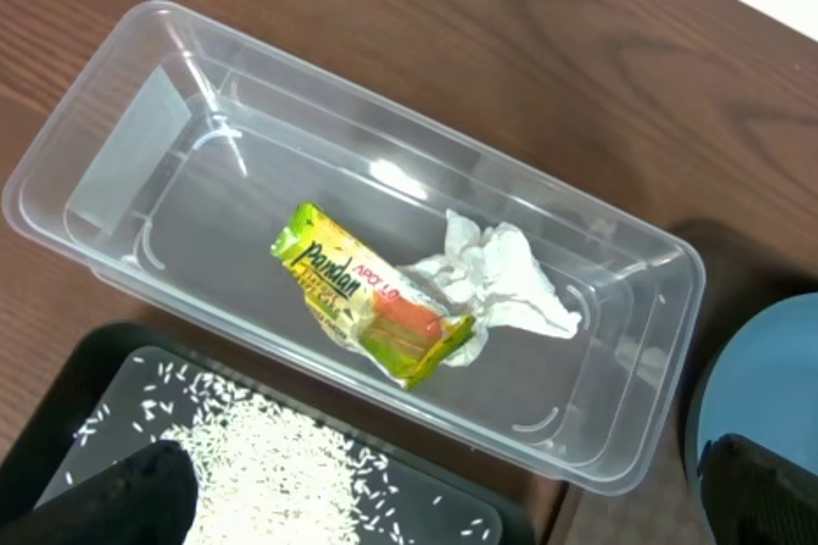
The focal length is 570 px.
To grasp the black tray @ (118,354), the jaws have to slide left.
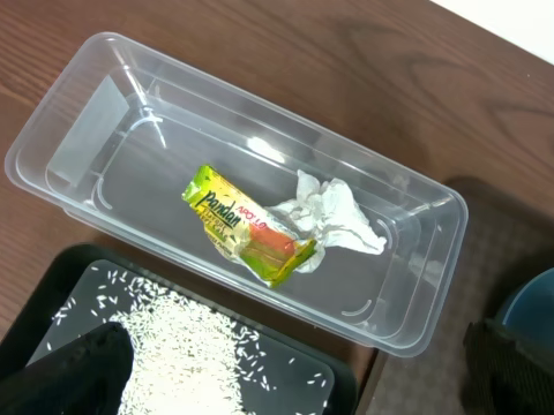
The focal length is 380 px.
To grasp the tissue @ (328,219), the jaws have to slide right.
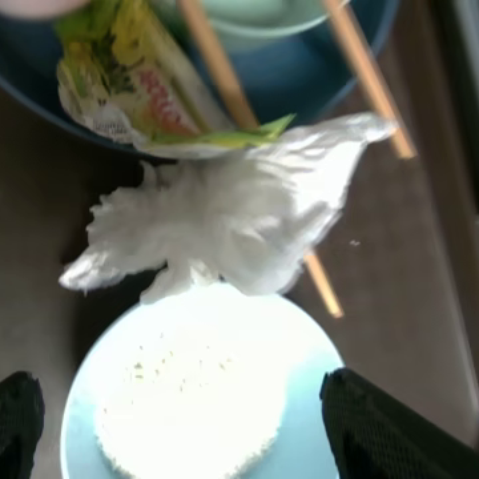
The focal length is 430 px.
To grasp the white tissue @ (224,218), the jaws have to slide right.
